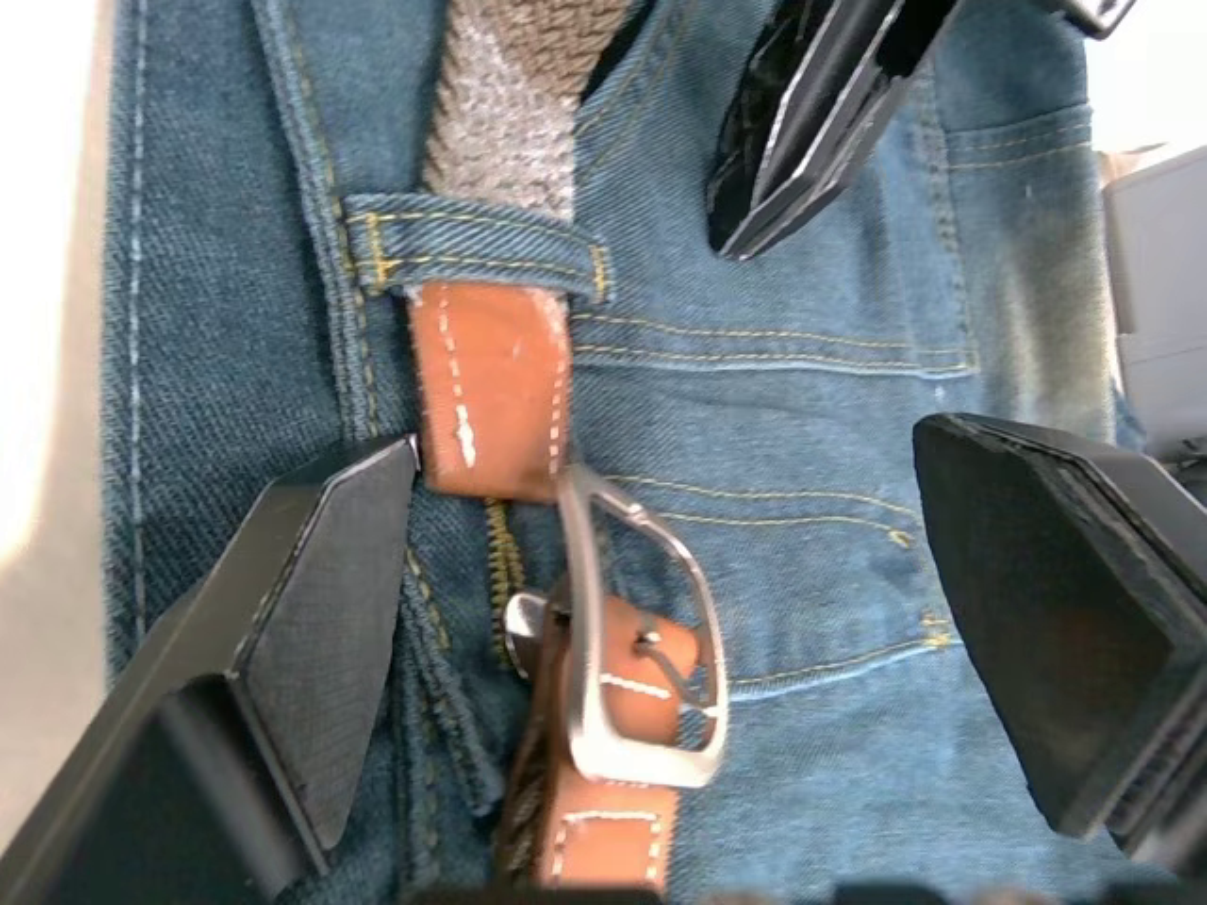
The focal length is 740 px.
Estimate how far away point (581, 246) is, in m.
0.128
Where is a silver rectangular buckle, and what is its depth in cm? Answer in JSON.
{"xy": [606, 755], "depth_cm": 9.1}
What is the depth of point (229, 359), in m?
0.094
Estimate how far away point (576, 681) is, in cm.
9.2
